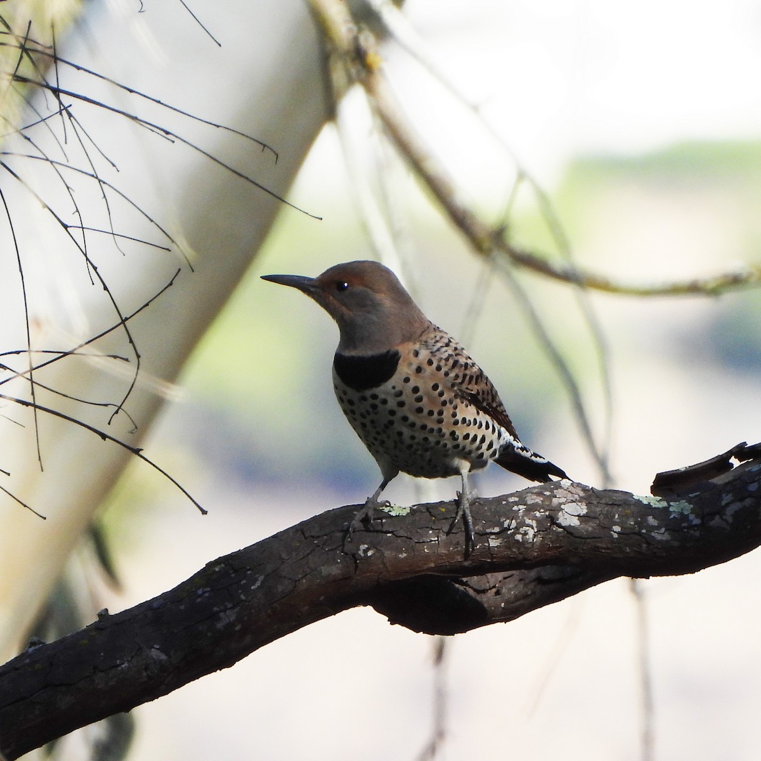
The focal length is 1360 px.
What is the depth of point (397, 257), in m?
1.051
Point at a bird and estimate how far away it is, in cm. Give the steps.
Location: (412, 389)
Edge pixels: (323, 273), (472, 546)
Size in the image = √((472 − 323)² + (546 − 273)²) = 311 px
True size ≈ 18.5 cm
Distance from the camera = focal length × true size / size in the image = 1360 × 18.5 / 311 = 80.9 cm
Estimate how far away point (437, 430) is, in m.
0.794
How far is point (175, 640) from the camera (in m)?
0.655
